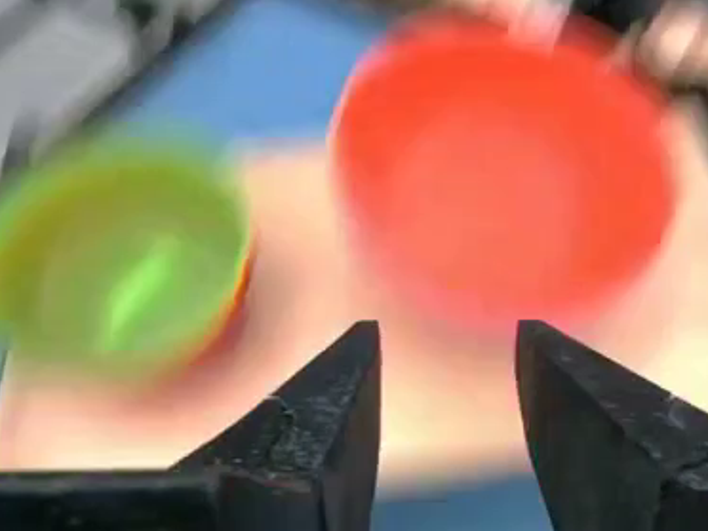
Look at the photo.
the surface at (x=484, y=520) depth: 16.3 in
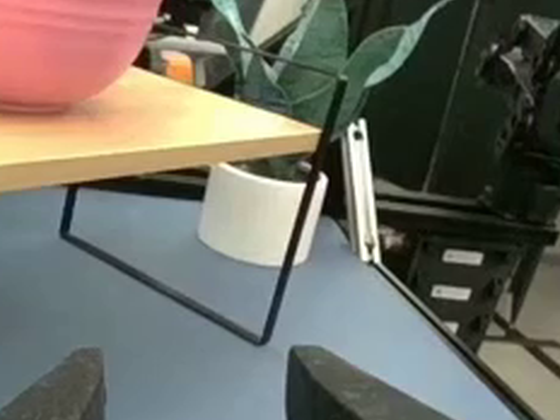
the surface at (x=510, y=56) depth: 34.5 in
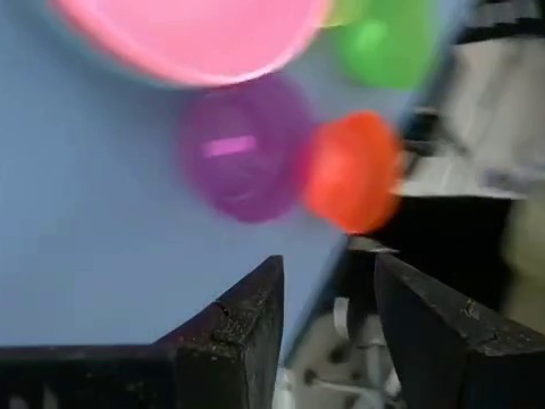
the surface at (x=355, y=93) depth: 15.6 in
